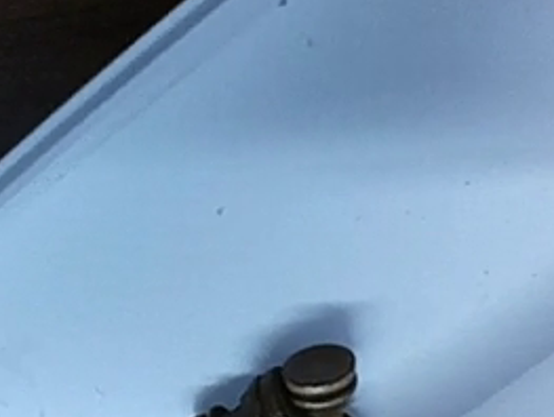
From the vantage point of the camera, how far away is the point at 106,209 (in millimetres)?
150

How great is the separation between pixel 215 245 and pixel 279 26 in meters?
0.047

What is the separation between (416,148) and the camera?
0.144 metres

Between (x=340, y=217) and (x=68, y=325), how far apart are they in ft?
0.216

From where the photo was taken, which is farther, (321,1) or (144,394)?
(144,394)

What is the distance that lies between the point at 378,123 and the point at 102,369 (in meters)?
0.083

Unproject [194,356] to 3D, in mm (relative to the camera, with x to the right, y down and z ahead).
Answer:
(-18, 33, 157)

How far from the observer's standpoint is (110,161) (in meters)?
0.147

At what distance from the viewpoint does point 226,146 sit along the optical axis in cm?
14.5

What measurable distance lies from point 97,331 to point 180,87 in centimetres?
5.9

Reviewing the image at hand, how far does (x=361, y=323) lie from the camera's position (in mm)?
153

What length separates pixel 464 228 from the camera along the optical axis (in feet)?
0.483

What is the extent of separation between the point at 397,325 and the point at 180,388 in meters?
0.051

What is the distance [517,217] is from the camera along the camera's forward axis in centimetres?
14.6

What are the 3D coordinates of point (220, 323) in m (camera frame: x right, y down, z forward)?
(-0.012, 0.025, 0.155)

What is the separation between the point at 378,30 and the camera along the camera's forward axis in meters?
0.138

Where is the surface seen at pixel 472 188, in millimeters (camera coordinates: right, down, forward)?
(41, -4, 145)

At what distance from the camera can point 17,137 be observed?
5.96 inches

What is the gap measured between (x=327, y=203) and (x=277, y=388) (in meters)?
0.040
